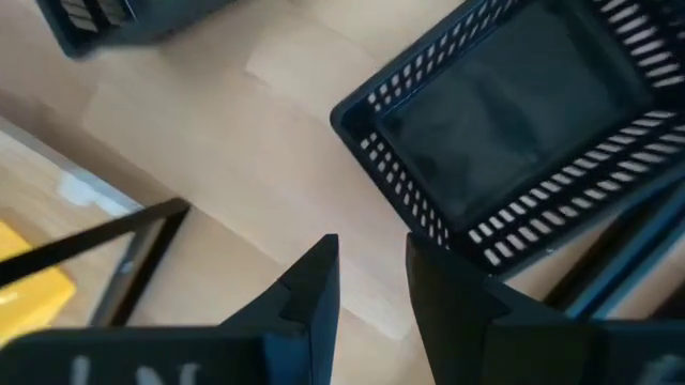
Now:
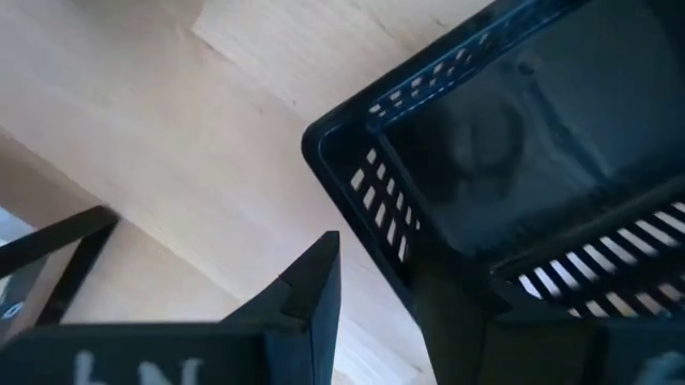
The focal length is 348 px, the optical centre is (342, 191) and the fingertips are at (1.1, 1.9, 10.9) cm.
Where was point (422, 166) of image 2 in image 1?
[413, 148]
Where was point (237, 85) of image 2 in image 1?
[277, 103]
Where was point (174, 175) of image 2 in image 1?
[232, 171]
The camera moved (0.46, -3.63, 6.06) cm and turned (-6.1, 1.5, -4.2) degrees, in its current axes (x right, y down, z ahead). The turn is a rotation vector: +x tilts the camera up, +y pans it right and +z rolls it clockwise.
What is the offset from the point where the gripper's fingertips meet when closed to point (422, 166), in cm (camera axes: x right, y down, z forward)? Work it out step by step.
Match in image 1: (413, 148)
Lens distortion: small
Corrected for the turn = (413, 148) rotated by (6.1, -1.5, 4.2) degrees = (409, 115)
Parallax in y = 115 − 166 = -51 px
Pixels from centre = 115 − 191 = -76 px
Depth = (focal length × move down − pixels from centre × move ahead) ÷ parallax = (348 × (-3.63) − (-76) × 6.06) ÷ (-51) = (-1263.24 − (-460.56)) ÷ (-51) = -802.68 ÷ (-51) = 15.7 cm
Right of the camera = (x − centre x) × depth ÷ focal length = (422 − 342) × 15.7 ÷ 348 = 3.6 cm
Down from the camera = (y − centre y) × depth ÷ focal length = (166 − 191) × 15.7 ÷ 348 = -1.1 cm
From the fingertips = (right, down, depth) − fingertips = (3.6, -1.1, 15.7) − (1.1, 1.9, 10.9) = (2.5, -3.0, 4.8) cm
Is that point where the fingertips would close? no
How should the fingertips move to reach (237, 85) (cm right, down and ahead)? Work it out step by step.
Match in image 1: (277, 103)
Lens distortion: small
Corrected for the turn = (277, 103) rotated by (6.1, -1.5, 4.2) degrees = (273, 57)
Parallax in x = 273 − 237 = 36 px
Pixels from centre = 273 − 342 = -69 px
Depth = (focal length × move right − pixels from centre × move ahead) ÷ parallax = (348 × 0.46 − (-69) × 6.06) ÷ 36 = (160.08 − (-418.14)) ÷ 36 = 578.22 ÷ 36 = 16.1 cm
Right of the camera = (x − centre x) × depth ÷ focal length = (237 − 342) × 16.1 ÷ 348 = -4.9 cm
Down from the camera = (y − centre y) × depth ÷ focal length = (85 − 191) × 16.1 ÷ 348 = -4.9 cm
From the fingertips = (right, down, depth) − fingertips = (-4.9, -4.9, 16.1) − (1.1, 1.9, 10.9) = (-6.0, -6.8, 5.2) cm
Is that point where the fingertips would close? no
